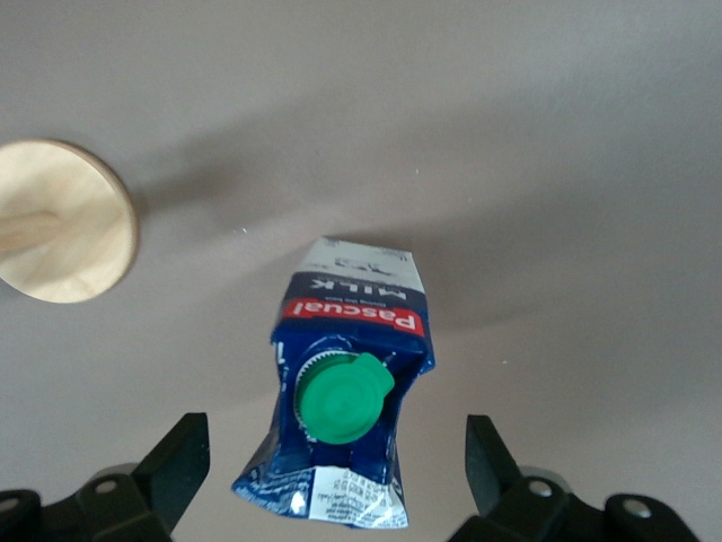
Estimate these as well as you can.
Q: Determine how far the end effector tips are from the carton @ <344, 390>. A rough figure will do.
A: 1 inch
